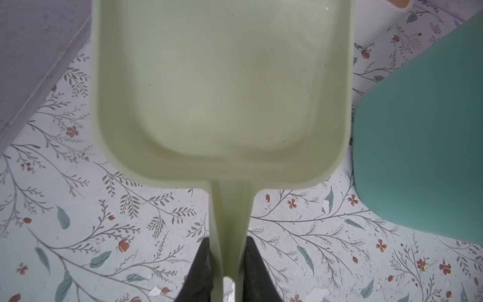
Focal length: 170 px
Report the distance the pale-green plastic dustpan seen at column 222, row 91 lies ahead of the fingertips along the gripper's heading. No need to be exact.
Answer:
2 inches
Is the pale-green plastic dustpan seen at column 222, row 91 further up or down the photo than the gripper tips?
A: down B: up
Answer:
B
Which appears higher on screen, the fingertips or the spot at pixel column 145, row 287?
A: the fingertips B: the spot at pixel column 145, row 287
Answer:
A
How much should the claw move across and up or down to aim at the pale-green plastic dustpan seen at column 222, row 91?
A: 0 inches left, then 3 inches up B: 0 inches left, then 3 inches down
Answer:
A
